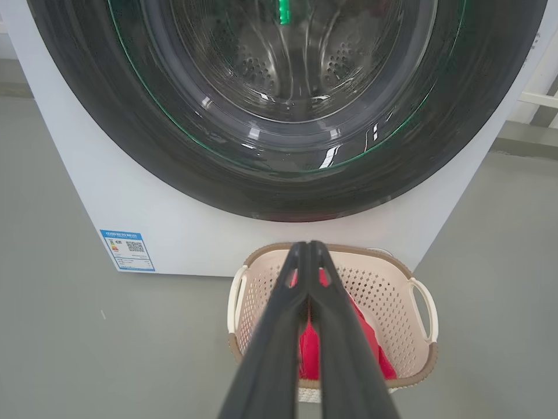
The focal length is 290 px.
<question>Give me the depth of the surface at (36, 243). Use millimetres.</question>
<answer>575 millimetres.</answer>
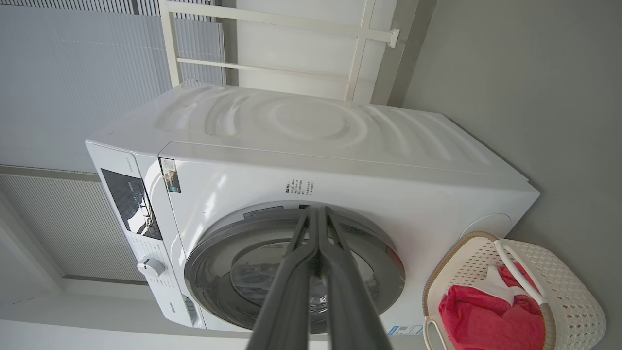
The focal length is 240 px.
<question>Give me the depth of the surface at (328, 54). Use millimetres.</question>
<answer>1186 millimetres.</answer>
